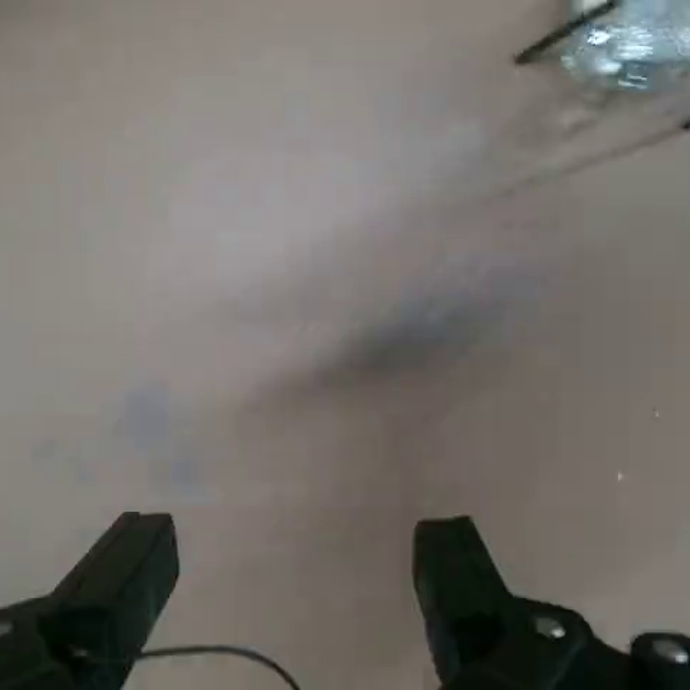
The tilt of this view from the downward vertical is 11 deg.
